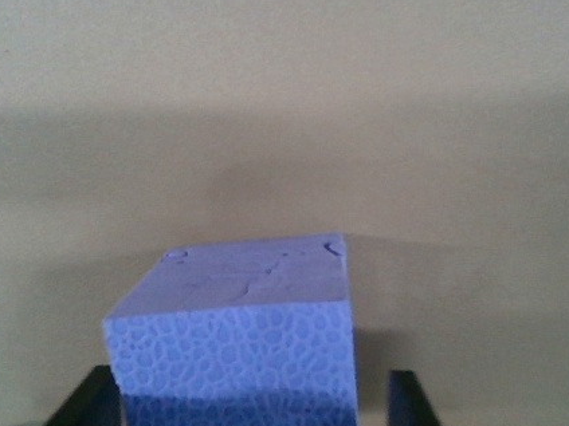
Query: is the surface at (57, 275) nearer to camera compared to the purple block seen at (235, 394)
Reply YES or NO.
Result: NO
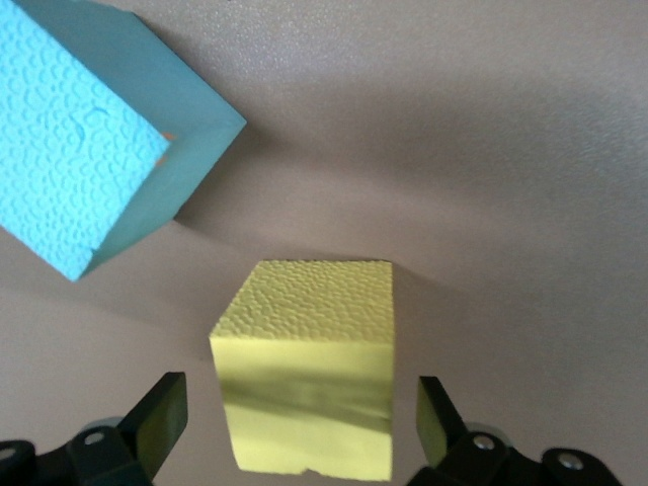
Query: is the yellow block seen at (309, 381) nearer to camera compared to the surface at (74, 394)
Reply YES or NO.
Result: YES
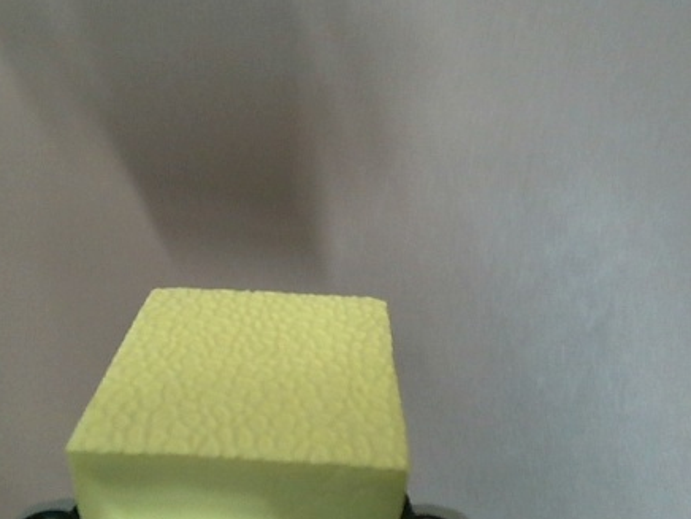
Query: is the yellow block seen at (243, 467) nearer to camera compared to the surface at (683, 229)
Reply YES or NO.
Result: YES
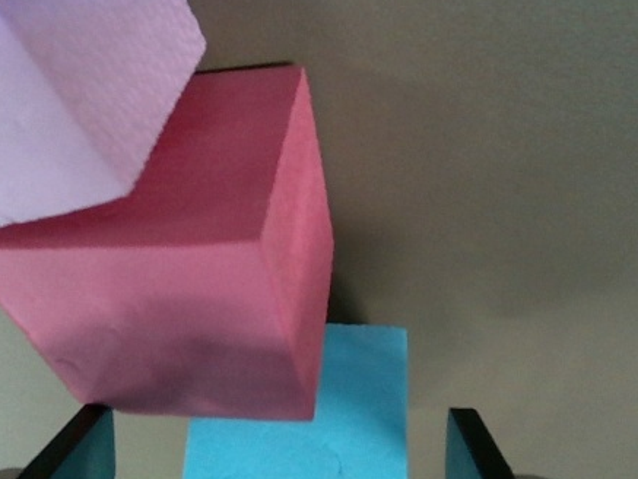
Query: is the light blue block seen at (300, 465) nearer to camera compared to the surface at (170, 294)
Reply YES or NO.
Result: NO
